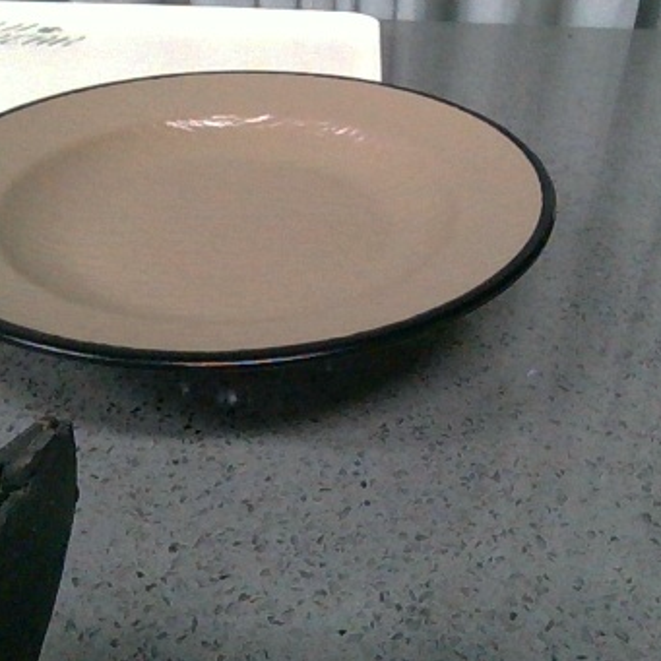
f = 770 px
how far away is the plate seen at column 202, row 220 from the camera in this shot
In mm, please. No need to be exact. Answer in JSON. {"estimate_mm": 308}
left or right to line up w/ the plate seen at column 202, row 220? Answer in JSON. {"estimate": "left"}
